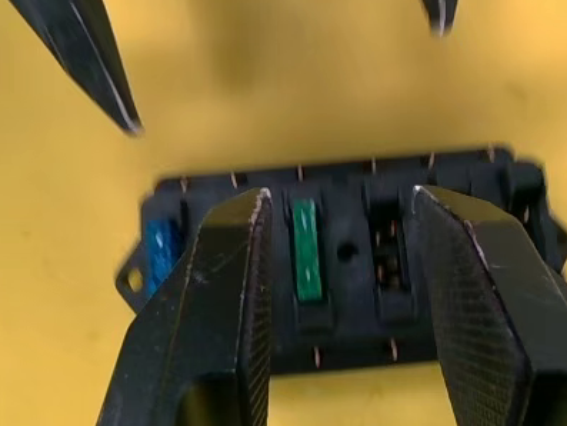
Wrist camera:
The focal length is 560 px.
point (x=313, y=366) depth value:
14.1 centimetres
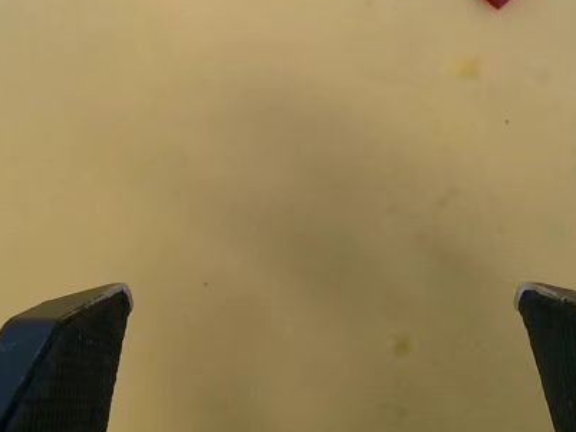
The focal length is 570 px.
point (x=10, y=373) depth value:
6.2 centimetres
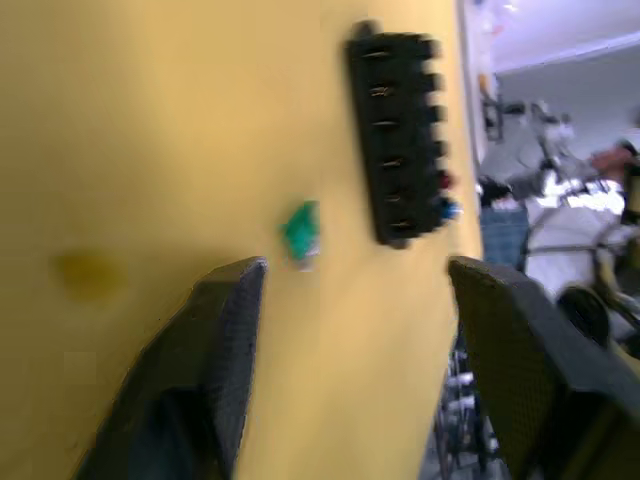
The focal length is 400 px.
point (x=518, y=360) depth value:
6.6 centimetres
